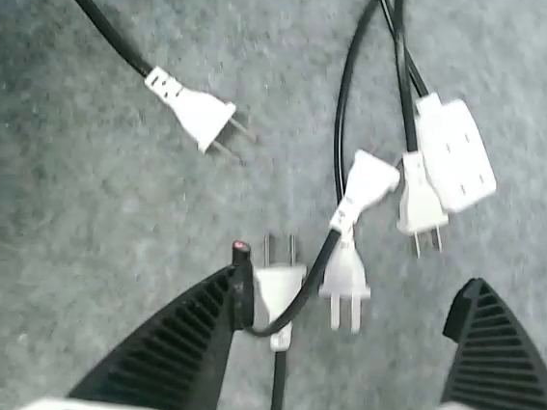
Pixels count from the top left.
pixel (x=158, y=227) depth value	8.3 inches
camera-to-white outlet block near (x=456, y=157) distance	10.0 inches
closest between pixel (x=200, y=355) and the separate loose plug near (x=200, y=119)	pixel (x=200, y=355)
